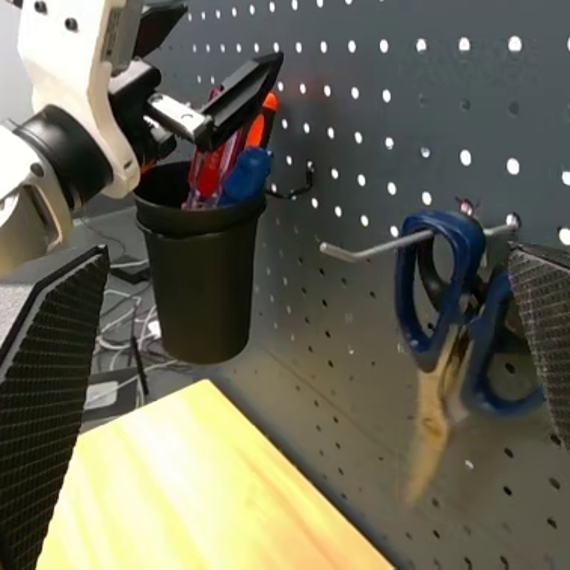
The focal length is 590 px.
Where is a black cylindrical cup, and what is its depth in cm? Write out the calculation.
Location: (195, 329)
Edges: (149, 258), (252, 271)
Apparent size = √((252 - 149)² + (271 - 258)²) = 104 px
Actual size ≈ 6.1 cm
Distance from the camera = focal length × actual size / apparent size = 590 × 6.1 / 104 = 34.6 cm
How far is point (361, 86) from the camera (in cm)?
28.3
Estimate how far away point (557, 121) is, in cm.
20.0
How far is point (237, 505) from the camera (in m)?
0.47
